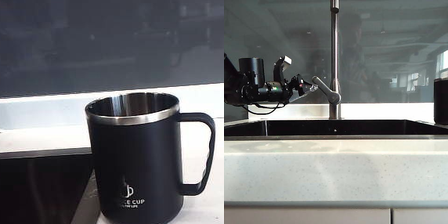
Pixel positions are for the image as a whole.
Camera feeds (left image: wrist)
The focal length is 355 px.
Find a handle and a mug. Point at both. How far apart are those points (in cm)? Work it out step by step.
Handle: pixel (211, 150), depth ≈ 31.6 cm
Mug: pixel (134, 162), depth ≈ 29.4 cm
Difference across the image ≈ 6.8 cm
Depth difference = 31.6 − 29.4 = 2.2 cm
Straight-line distance = √(difference across the image² + depth difference²) = √(6.8² + 2.2²) = 7.1 cm
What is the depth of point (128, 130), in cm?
28.4
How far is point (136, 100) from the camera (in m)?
0.339
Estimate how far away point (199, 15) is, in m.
0.573
